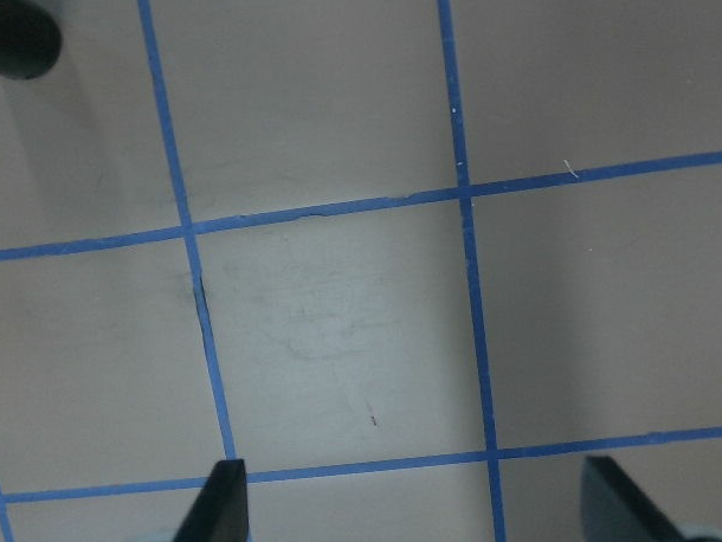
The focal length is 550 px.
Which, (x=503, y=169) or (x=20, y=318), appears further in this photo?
(x=20, y=318)

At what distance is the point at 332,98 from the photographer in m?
0.451

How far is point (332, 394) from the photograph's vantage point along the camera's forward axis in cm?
49.7

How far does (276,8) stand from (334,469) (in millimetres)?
404

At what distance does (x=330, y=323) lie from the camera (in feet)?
1.593

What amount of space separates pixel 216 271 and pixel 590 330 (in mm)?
330

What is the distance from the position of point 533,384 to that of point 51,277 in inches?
17.37

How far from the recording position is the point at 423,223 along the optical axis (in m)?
0.464

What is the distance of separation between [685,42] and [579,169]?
0.411 ft

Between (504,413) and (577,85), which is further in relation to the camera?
(504,413)

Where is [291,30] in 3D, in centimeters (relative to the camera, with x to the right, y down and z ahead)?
(-5.6, -19.5, 44.4)

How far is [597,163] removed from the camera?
17.53 inches

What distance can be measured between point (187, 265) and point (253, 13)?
0.716 feet

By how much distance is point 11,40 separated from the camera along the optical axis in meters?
0.403

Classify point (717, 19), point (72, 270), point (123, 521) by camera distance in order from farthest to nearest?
point (123, 521), point (72, 270), point (717, 19)

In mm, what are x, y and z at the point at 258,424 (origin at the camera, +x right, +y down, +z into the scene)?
(-94, 142, 507)

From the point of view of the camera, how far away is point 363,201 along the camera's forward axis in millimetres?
465

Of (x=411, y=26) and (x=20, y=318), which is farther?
(x=20, y=318)

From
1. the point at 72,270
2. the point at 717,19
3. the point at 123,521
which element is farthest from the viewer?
the point at 123,521

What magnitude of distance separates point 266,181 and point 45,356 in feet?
0.874

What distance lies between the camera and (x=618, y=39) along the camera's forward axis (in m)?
0.428

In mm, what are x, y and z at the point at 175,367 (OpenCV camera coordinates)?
(-169, 88, 503)

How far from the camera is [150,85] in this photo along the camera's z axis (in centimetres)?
46.0
